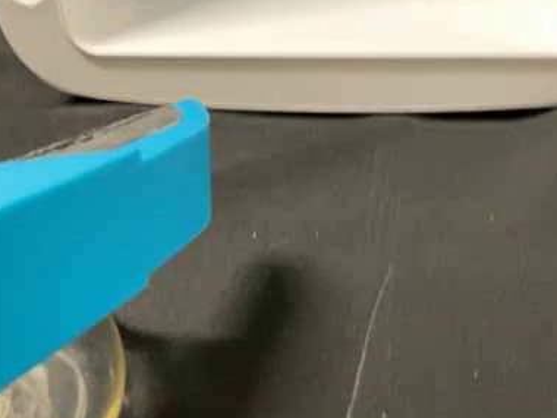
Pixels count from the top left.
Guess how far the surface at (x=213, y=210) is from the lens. 24cm
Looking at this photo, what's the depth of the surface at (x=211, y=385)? 18cm
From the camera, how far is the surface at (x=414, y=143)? 27cm
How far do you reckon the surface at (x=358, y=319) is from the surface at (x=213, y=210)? 7cm
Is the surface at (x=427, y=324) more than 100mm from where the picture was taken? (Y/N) Y
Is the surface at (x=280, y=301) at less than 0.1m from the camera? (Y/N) N
